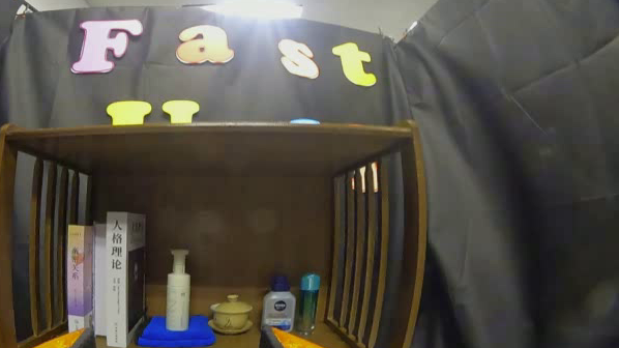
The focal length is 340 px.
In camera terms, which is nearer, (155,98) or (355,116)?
(155,98)

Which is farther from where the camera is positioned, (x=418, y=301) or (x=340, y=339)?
(x=340, y=339)

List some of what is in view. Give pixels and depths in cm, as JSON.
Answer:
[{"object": "wooden cabinet", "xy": [206, 248], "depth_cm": 66.4}, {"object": "blue cloth", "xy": [165, 338], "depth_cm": 46.8}, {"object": "white pump bottle", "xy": [177, 289], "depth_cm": 54.3}, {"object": "top shelf", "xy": [206, 140], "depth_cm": 41.3}, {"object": "small lidded cup", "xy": [231, 313], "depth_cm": 56.3}, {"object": "countertop stand books", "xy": [118, 279], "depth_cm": 44.4}]

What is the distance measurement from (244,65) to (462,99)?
86.2cm

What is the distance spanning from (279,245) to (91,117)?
0.849 meters

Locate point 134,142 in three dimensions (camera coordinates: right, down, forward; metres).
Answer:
(-0.222, -0.051, 0.394)

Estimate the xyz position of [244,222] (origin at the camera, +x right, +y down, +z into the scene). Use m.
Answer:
(-0.133, 0.115, 0.692)

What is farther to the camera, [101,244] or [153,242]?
[153,242]

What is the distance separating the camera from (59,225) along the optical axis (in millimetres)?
471

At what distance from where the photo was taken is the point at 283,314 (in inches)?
23.28

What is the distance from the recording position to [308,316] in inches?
23.87

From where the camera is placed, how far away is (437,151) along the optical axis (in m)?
1.252

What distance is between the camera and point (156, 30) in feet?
3.931

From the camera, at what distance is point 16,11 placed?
964 mm

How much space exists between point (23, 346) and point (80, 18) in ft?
4.957

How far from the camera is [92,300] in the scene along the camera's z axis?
0.436m

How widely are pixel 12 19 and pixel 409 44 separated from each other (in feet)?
6.074

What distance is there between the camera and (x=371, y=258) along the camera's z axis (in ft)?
1.763
